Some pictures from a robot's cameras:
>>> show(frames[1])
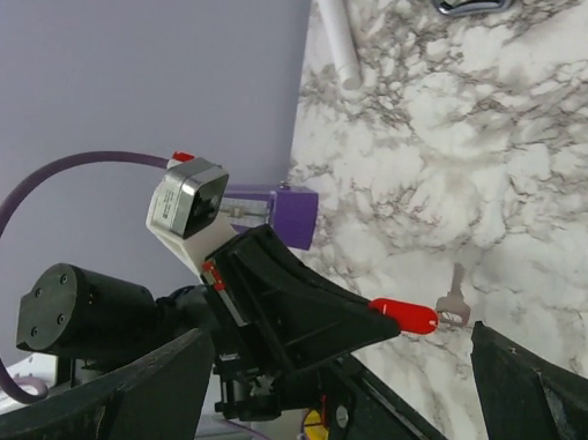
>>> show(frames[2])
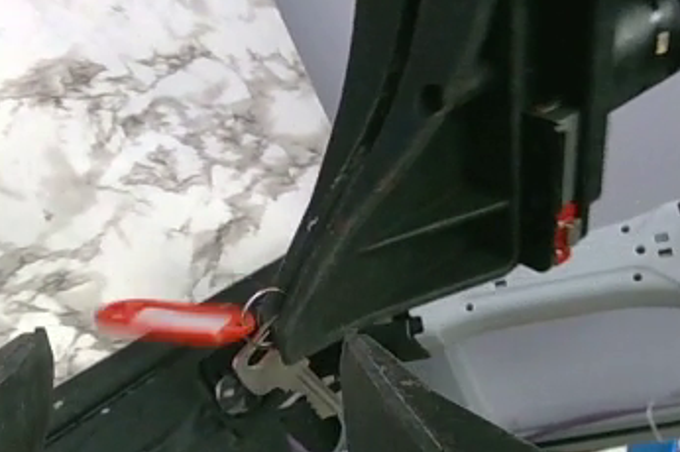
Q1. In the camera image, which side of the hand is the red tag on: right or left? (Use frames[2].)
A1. left

